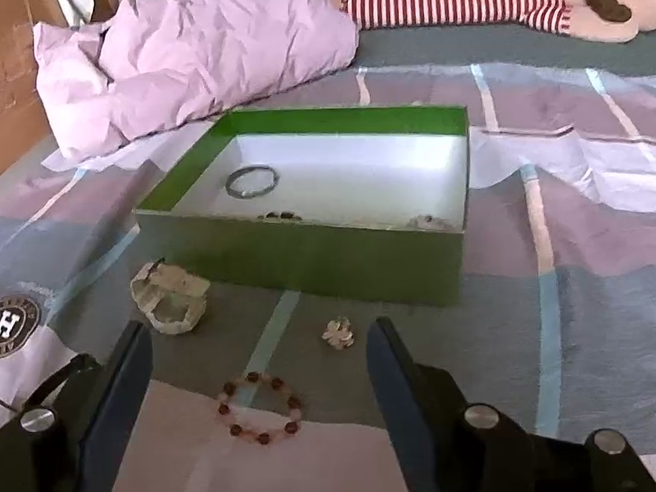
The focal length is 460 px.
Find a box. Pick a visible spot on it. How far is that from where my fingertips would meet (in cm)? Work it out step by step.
Where the fingertips would meet: pixel (266, 338), depth ≈ 12.9 cm
Box: pixel (358, 175), depth ≈ 48.8 cm
Forward = object depth - fingertip depth = 48.8 - 12.9 = 35.9 cm
Right of the fingertips ≈ 10.2 cm
Down from the fingertips ≈ -7.6 cm
Straight-line distance = √(forward² + right² + down²) = √(35.9² + 10.2² + (-7.6)²) = 38.1 cm
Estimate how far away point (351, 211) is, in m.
0.445
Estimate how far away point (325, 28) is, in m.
0.723
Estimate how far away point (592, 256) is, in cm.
30.2
